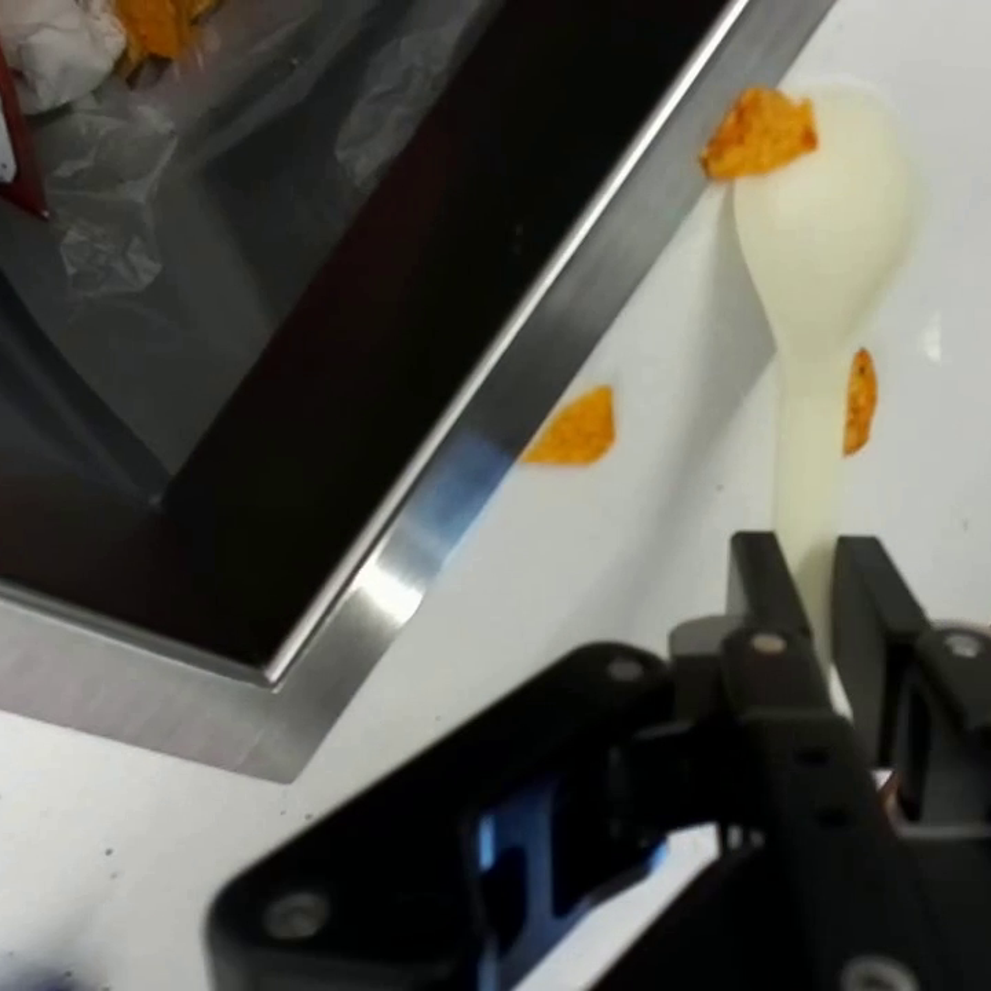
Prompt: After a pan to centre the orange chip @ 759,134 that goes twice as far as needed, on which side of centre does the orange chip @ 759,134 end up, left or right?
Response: left

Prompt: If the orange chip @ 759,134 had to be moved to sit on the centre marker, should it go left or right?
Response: left

